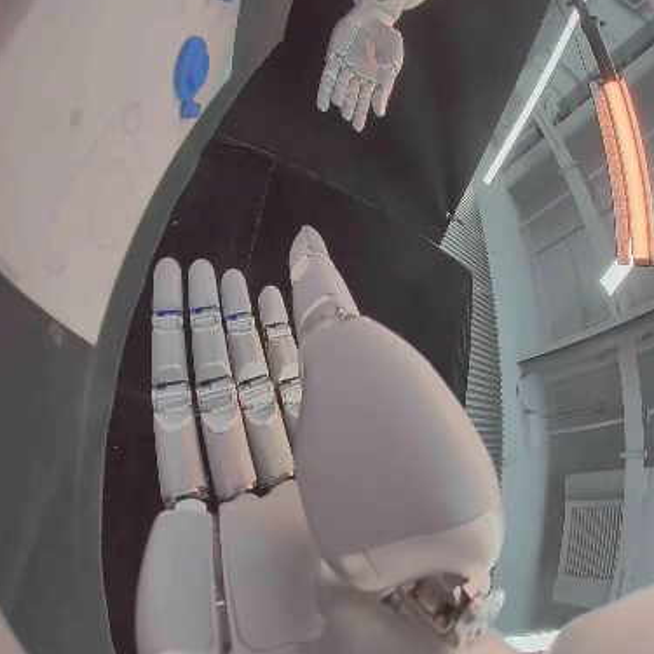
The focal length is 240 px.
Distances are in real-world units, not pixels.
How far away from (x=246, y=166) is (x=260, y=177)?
2.55 inches

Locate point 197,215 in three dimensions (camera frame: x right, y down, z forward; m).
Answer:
(-0.430, -0.296, 0.690)

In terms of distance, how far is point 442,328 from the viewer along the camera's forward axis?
1038 mm

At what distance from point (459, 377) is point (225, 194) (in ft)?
3.95

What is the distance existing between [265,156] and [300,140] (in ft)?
0.48

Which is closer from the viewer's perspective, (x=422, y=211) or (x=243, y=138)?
(x=243, y=138)

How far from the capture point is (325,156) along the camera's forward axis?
88.3 centimetres

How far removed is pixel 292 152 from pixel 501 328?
165.4cm

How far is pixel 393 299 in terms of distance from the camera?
37.04 inches

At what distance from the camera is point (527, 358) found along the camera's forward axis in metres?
1.49

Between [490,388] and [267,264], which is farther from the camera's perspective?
[490,388]

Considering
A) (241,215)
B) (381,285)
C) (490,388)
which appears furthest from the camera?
(490,388)

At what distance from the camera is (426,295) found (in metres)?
1.02

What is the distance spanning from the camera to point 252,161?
798mm

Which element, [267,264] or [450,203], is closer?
[267,264]

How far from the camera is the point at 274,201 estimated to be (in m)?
0.80

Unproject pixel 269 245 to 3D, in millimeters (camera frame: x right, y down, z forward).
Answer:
(-194, -220, 767)

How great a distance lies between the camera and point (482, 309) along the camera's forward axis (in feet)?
4.57

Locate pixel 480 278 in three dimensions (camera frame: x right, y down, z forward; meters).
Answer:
(1.101, -0.290, 1.471)

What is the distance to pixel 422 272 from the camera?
1.04 meters

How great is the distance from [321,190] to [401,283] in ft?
1.49

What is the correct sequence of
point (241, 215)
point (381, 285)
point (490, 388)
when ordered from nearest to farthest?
1. point (241, 215)
2. point (381, 285)
3. point (490, 388)

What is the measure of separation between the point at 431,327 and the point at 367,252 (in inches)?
15.96
